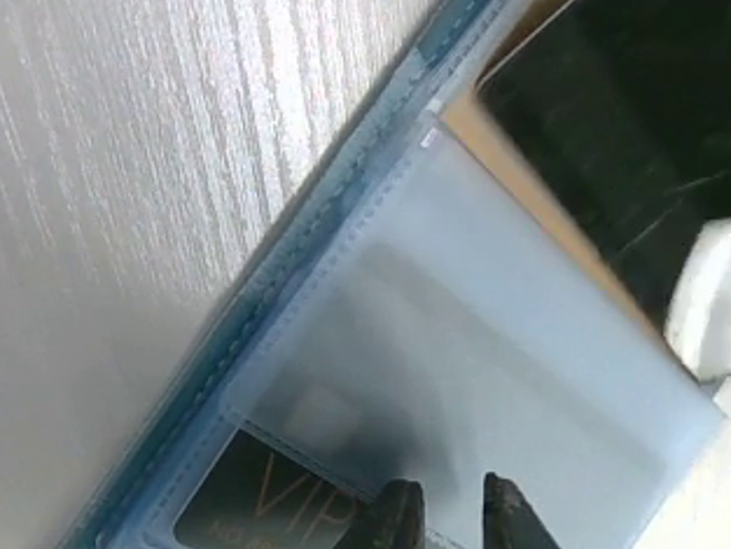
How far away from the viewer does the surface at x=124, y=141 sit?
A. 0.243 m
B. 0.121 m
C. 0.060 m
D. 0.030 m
B. 0.121 m
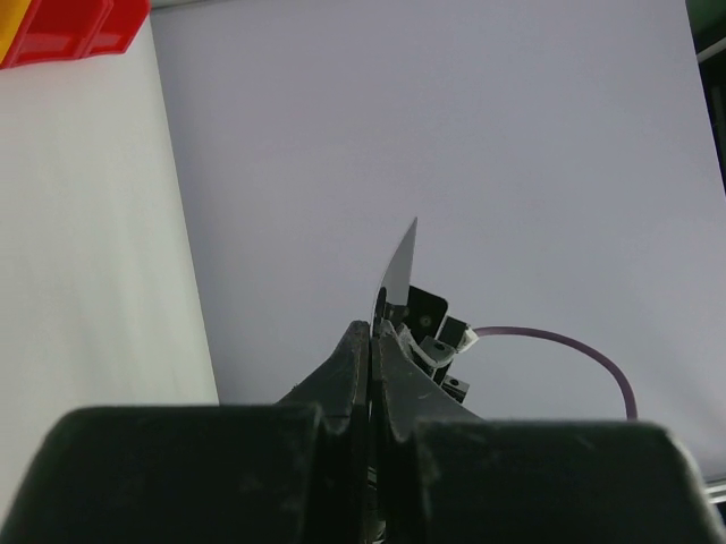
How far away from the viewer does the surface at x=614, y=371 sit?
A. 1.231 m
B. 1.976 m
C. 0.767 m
C. 0.767 m
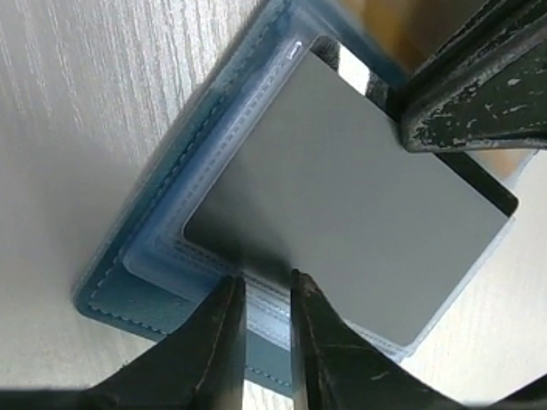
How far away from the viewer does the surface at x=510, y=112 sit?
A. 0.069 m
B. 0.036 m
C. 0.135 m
C. 0.135 m
